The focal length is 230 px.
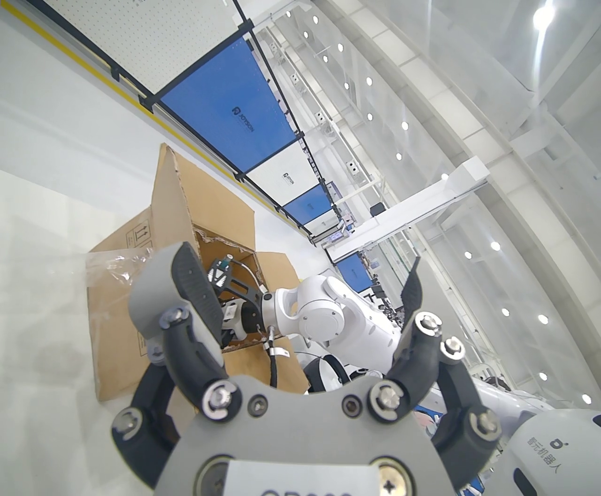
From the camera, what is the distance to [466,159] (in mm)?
7164

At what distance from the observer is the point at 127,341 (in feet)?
0.94

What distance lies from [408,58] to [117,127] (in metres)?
9.72

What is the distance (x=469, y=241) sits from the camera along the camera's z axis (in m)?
8.56

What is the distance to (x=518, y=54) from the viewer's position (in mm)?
5197

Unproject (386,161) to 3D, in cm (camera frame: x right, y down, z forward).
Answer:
(325.1, -349.6, 898.4)

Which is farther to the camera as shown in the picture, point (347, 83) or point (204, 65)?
point (347, 83)

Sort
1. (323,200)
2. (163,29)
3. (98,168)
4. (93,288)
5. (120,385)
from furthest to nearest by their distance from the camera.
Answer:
(323,200) → (163,29) → (98,168) → (93,288) → (120,385)

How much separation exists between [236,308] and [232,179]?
3.12 metres

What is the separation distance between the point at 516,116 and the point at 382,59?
16.315 feet

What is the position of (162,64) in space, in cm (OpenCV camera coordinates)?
(-120.5, -154.3, 175.8)

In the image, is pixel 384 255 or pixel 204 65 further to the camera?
pixel 384 255

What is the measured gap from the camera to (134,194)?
52.39 inches

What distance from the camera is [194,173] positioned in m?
0.44

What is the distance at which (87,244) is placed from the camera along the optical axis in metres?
0.37

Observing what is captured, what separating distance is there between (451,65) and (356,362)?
1022.6cm

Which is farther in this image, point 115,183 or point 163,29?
point 163,29

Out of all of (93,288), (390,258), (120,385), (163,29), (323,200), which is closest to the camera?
(120,385)

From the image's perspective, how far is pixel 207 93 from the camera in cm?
214.6

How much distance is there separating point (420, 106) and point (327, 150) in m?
3.57

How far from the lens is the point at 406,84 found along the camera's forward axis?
7652 mm

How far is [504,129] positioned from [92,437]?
33.305 feet

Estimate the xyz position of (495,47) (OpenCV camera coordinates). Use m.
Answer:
(5.342, -5.675, 5.551)
